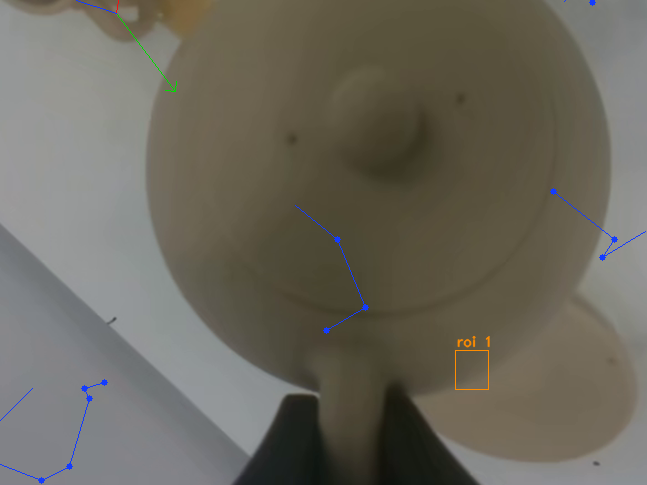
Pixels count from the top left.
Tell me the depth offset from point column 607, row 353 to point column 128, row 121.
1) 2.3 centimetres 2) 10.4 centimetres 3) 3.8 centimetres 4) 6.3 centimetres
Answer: 3
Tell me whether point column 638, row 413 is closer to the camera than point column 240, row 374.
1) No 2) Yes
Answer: 2
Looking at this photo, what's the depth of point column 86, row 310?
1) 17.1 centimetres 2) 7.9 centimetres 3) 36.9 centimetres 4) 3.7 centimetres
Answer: 3
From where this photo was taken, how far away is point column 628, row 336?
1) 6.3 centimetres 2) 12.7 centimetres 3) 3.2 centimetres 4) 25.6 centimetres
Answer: 4
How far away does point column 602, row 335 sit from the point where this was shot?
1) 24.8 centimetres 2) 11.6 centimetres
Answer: 1
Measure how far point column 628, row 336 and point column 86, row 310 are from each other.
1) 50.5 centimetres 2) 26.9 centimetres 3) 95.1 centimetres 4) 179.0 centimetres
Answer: 2
